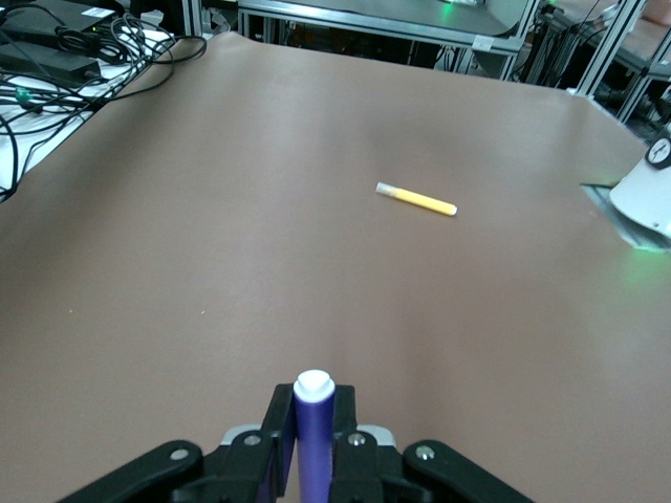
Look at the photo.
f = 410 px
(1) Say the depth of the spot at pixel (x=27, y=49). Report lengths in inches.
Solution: 33.5 in
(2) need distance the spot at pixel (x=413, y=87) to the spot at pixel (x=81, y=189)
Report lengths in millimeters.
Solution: 842 mm
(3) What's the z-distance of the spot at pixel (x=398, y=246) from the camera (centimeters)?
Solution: 57.2 cm
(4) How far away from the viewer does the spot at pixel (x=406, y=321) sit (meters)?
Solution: 0.472 m
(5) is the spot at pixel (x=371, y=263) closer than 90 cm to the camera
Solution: yes
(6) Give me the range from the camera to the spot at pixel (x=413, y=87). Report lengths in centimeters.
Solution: 108.5 cm
